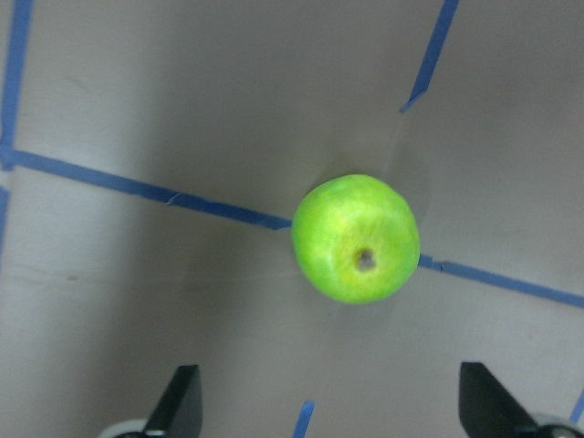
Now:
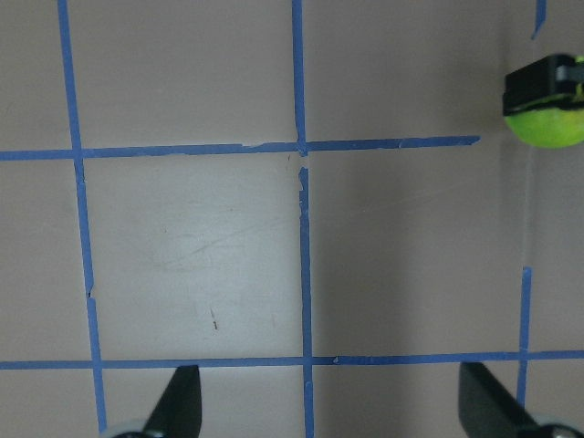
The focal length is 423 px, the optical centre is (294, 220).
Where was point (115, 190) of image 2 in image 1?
out of view
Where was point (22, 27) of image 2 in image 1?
out of view
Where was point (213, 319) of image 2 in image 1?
out of view
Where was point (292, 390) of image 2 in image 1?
out of view
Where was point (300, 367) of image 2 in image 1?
out of view
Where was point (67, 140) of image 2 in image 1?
out of view
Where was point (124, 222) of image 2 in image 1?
out of view
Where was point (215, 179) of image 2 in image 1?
out of view
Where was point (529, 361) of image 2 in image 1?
out of view
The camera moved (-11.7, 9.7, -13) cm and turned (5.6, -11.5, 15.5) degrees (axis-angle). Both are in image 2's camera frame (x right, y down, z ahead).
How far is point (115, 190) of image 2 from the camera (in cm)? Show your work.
Match in image 1: out of view, so can't triangulate
Depth by eye ≈ 45.2 cm
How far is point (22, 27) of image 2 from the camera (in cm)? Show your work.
Match in image 1: out of view, so can't triangulate
Depth by eye ≈ 43.0 cm
